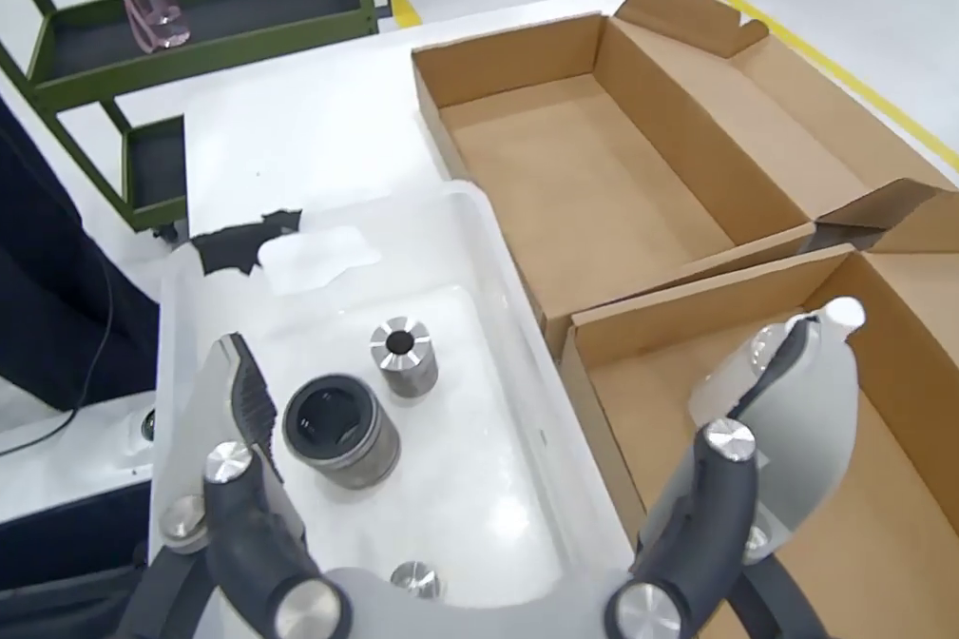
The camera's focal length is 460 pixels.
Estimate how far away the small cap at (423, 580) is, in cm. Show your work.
Actual size: about 2.7 cm
Edge pixels: (398, 568), (441, 589)
Size in pixels = sqrt((441 - 398)^2 + (589 - 568)^2) = 48 px
Distance = focal length * actual size / size in pixels = 460 * 2.7 / 48 = 25.9 cm
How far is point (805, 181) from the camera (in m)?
0.345
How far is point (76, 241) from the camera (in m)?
0.678
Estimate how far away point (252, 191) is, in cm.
43.2
